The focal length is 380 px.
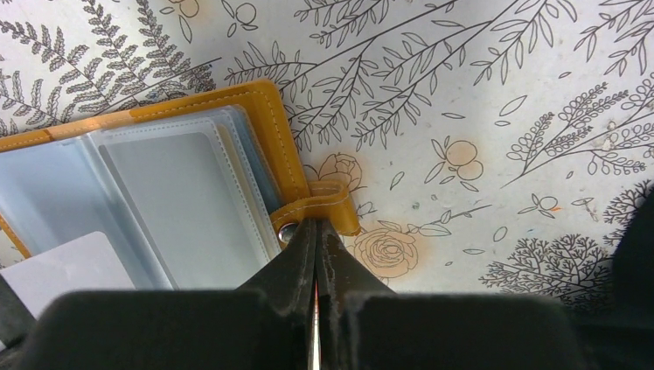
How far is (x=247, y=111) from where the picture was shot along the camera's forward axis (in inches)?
5.04

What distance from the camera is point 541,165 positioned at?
12.9 centimetres

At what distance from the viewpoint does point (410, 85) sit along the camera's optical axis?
123 millimetres

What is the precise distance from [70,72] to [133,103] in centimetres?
2.7

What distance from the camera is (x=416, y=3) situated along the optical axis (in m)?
0.111

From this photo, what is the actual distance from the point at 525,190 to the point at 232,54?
113mm

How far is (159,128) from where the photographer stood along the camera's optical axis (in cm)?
13.0

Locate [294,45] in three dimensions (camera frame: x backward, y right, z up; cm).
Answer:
(-12.3, -1.1, 4.6)

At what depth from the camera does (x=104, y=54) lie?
0.135 metres

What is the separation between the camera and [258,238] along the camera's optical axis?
14.3 cm

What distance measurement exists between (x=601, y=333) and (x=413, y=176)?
95mm

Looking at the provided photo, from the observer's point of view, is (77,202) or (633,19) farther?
(77,202)

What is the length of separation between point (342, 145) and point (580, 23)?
8.0cm

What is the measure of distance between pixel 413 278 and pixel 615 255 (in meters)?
0.074

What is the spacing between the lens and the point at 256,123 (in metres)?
0.130

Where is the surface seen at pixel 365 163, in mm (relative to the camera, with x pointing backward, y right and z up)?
(-139, 14, 8)

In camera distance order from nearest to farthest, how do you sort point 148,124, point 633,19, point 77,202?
point 633,19, point 148,124, point 77,202

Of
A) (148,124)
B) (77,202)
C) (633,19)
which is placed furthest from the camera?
(77,202)

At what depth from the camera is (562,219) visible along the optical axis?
137mm

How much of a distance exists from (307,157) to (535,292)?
0.111 meters

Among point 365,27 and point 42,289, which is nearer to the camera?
point 365,27

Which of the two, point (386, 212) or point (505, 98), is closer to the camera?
point (505, 98)

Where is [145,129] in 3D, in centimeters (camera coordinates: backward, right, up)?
(-13.2, -6.4, 2.0)
